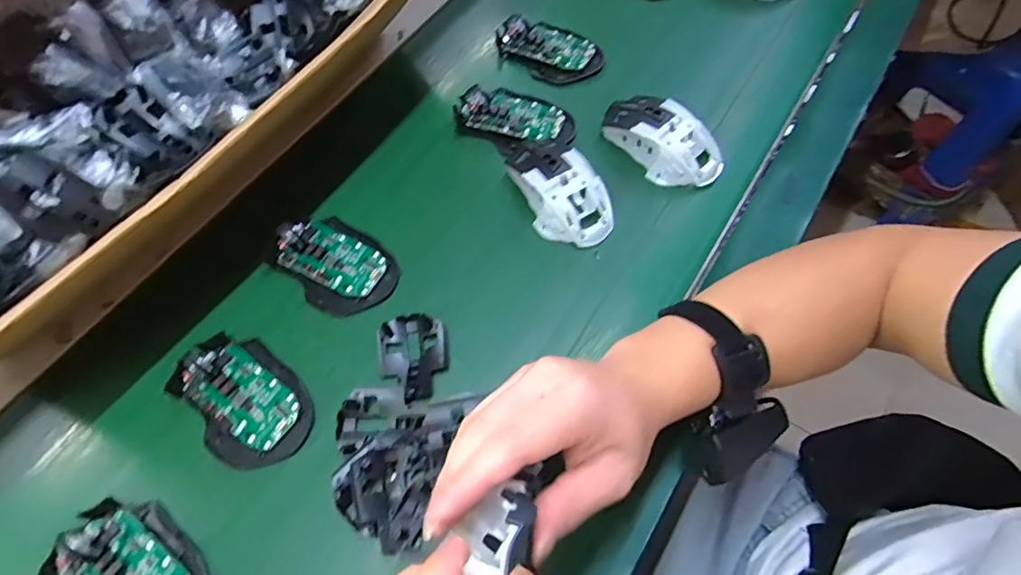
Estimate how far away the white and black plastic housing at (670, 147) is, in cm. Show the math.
Opposite edges: (620, 100), (708, 185)
Actual size: about 11.1 cm
Size in pixels = sqrt((708 - 620)^2 + (185 - 100)^2) = 122 px
Focal length: about 530 px
Depth = focal length * actual size / size in pixels = 530 * 11.1 / 122 = 48.2 cm
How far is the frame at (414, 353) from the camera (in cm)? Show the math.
Opposite edges: (414, 313), (414, 402)
Actual size: about 6.8 cm
Size in pixels = 402 - 313 = 89 px
Depth = focal length * actual size / size in pixels = 530 * 6.8 / 89 = 40.5 cm
